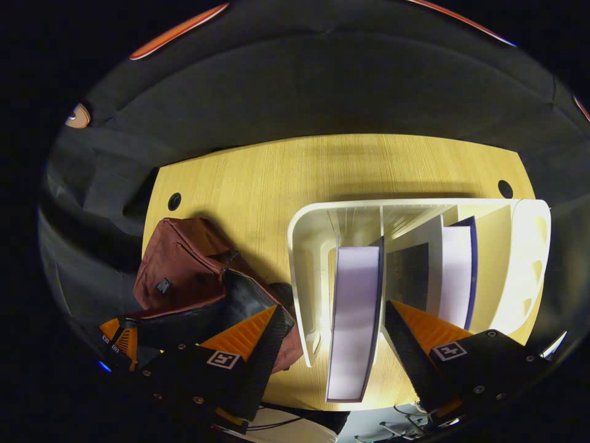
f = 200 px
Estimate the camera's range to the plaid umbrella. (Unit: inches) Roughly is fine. I don't see any plaid umbrella in this image.
What is the direct line distance between the point at (400, 121) and the point at (256, 279), in inches? Roughly is fine. 16 in
Locate the schoolbag with one point. (183, 271)
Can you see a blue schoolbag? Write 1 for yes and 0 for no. 0
